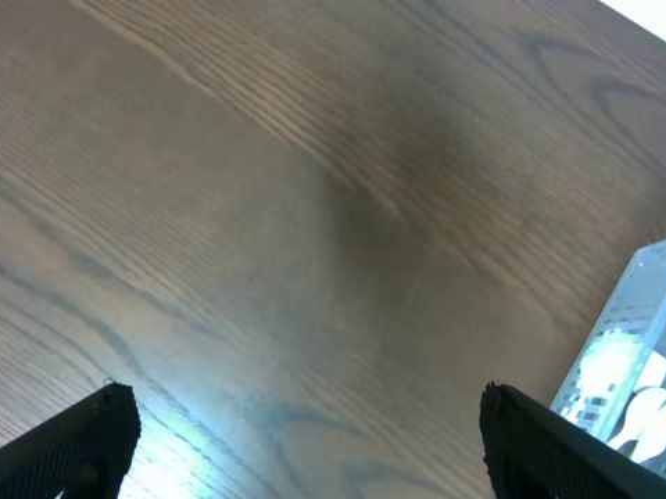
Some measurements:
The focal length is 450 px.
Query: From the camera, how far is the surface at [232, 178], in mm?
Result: 416
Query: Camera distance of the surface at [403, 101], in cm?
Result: 45.8
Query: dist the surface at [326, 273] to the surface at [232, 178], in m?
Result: 0.125
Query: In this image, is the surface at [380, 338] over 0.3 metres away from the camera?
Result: Yep
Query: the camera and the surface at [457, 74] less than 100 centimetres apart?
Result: Yep
